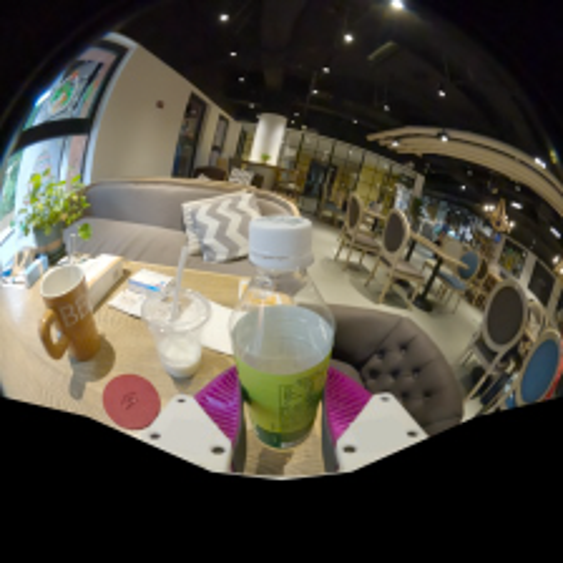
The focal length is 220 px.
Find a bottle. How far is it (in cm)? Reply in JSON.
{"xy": [282, 330], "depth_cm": 8.8}
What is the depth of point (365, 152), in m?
5.308
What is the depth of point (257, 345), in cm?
8.9
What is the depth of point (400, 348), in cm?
59.9
